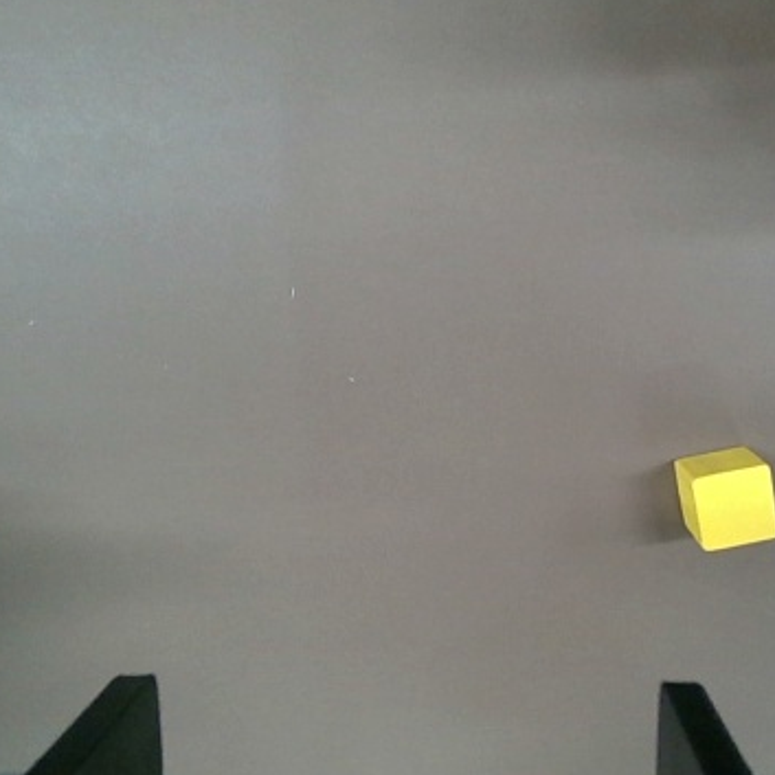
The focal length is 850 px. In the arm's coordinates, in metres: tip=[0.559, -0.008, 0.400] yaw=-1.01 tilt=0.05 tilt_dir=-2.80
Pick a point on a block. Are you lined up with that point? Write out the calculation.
Block: pixel (727, 484)
Going straight down, the gripper lands at: (456, 386)
Gap right in the picture ≈ 0.168 m
Gap up in the picture ≈ -0.057 m
Picture right, in the arm's axes = (cos(yaw), sin(yaw)) = (cos(-1.01), sin(-1.01)) = (0.532, -0.847)
Picture up, in the arm's axes = (-sin(yaw), cos(yaw)) = (0.847, 0.532)
Move = gap right × picture right + gap up × picture up = 0.168 × (0.532, -0.847) + (-0.057) × (0.847, 0.532) = (0.041, -0.173) m
New position = tip + move = (0.559, -0.008) + (0.041, -0.173) = (0.600, -0.181) m
Length of the move = √(0.041² + (-0.173)²) = 0.178 m
Lined up (within 0.02 m)? 0.178 ≥ 0.02, so no
